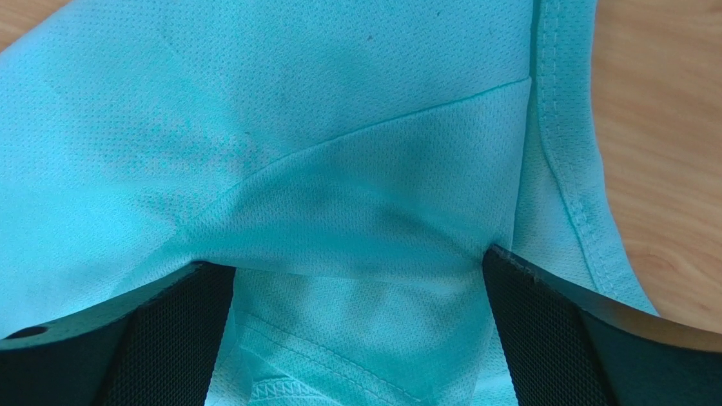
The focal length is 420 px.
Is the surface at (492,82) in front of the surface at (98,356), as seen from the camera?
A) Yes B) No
B)
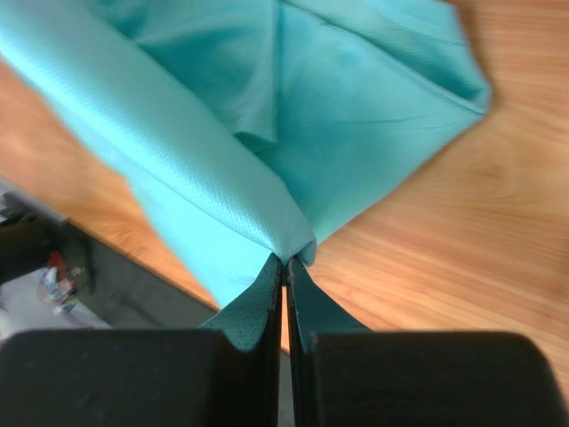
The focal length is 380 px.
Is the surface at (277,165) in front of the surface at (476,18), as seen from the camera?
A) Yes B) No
B)
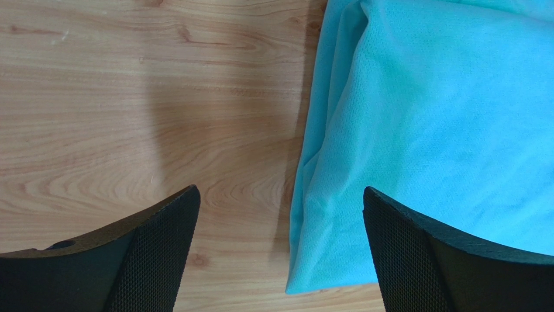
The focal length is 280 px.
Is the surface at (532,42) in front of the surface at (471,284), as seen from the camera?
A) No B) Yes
A)
